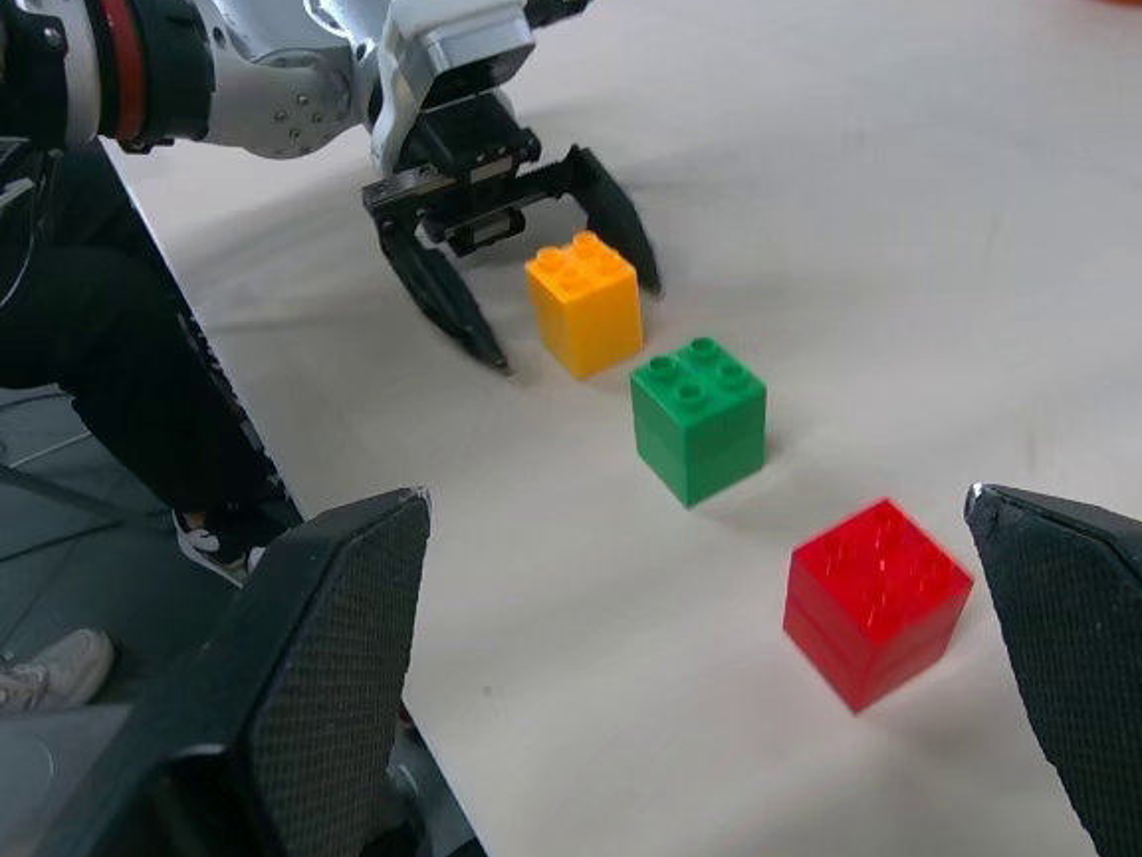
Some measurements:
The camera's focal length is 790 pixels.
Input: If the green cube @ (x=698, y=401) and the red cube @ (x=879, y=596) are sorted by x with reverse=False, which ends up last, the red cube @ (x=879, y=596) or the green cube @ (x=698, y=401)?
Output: the red cube
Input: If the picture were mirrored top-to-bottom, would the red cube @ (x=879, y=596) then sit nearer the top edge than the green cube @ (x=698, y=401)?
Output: yes
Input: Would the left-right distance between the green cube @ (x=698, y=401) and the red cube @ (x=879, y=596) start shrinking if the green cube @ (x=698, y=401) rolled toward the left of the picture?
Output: no
